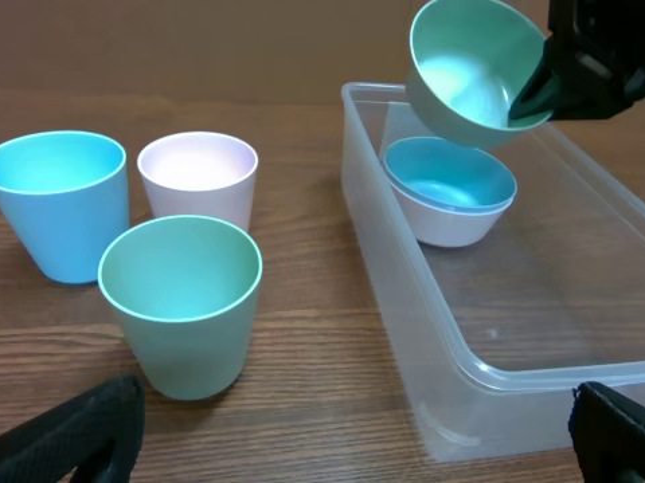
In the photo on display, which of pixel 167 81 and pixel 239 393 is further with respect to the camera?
pixel 167 81

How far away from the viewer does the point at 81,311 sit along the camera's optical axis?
0.298m

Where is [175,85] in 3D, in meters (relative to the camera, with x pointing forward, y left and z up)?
(0.566, 0.183, 0.197)

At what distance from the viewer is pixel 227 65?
55.7cm

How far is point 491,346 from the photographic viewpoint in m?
0.302

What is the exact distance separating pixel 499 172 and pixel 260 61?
33.4 centimetres

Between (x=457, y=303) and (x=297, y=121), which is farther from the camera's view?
(x=297, y=121)

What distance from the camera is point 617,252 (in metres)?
0.297

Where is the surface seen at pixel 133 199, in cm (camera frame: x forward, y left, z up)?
(39.9, 16.4, 3.7)

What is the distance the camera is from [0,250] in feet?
1.102

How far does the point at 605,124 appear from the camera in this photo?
67.3 centimetres

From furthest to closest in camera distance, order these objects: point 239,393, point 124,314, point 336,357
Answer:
1. point 336,357
2. point 239,393
3. point 124,314

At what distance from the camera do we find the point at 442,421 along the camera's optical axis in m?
0.215

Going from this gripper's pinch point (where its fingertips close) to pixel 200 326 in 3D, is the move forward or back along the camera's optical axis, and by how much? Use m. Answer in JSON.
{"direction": "forward", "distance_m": 0.106}

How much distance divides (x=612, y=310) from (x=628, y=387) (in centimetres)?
15.0

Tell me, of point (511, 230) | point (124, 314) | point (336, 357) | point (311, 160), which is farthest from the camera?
point (311, 160)

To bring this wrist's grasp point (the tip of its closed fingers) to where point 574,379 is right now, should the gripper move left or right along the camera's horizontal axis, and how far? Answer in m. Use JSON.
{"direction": "right", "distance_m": 0.097}

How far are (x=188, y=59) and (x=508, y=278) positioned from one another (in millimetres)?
451

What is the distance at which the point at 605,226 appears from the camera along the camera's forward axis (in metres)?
0.309

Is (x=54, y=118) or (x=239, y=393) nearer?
(x=239, y=393)

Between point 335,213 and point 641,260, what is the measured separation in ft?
0.813

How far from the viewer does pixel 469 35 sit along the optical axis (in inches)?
13.45

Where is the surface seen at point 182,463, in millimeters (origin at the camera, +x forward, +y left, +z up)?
(229, 71, -114)

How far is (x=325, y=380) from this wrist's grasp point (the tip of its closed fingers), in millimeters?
185

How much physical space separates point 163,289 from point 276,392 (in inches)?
3.60

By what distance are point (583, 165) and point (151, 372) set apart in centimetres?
33.9

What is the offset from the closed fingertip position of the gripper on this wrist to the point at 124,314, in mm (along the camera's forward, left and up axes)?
(103, 93, 2)
